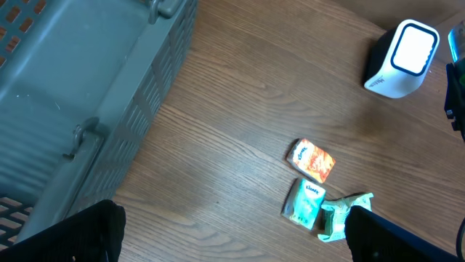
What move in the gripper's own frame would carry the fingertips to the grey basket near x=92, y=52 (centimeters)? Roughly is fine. left by 24, up by 2 and forward by 34
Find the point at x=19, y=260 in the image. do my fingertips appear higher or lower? higher
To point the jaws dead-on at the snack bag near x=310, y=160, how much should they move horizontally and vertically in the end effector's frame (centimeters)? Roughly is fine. right by 14 and down by 16
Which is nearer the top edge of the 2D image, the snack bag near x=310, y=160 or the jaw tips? the snack bag near x=310, y=160
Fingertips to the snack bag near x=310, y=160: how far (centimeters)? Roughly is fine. 36
